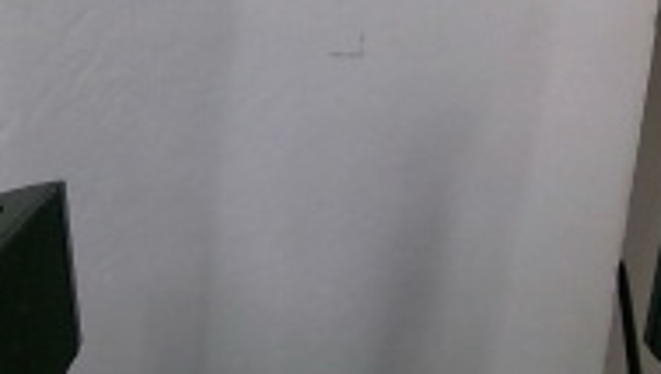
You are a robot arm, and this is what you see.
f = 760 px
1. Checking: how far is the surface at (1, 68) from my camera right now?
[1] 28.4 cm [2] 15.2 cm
2
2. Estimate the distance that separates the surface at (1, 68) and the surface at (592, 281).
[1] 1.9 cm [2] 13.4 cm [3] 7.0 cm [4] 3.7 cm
2
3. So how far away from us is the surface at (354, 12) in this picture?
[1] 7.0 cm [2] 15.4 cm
2
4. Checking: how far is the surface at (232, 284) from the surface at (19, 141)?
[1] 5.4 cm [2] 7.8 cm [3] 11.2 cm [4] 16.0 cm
1
